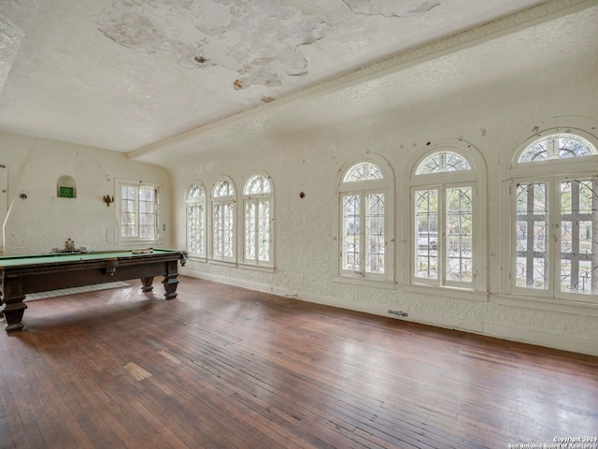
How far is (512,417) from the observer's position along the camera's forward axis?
1.97 metres

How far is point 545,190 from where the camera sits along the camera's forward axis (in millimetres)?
3172

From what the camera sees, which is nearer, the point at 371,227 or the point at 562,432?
the point at 562,432

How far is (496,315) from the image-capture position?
340 cm

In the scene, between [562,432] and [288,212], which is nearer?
[562,432]

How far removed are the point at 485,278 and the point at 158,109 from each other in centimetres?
508

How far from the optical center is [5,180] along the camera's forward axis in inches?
212

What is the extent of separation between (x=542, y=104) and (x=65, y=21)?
187 inches

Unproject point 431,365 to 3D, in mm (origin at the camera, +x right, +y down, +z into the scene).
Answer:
(1258, 1338, 2715)

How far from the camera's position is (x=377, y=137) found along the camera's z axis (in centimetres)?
430

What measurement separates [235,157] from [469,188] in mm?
4491

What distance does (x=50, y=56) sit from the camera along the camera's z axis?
2.96 m

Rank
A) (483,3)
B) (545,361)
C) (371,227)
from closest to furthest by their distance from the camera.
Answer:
1. (483,3)
2. (545,361)
3. (371,227)

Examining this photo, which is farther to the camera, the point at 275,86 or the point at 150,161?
the point at 150,161

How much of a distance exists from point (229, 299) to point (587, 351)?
4709 millimetres

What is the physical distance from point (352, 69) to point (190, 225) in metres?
5.79

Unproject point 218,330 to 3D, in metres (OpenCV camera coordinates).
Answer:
(-1.02, 1.33, 3.59)

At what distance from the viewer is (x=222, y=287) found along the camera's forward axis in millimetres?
6039

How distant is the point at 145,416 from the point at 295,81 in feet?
11.7

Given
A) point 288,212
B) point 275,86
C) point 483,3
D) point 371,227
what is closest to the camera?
point 483,3

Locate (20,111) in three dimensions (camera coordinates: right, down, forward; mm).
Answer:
(-4276, -1726, 4375)

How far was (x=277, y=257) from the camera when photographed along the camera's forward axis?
5539mm

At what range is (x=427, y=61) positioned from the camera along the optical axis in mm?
2734
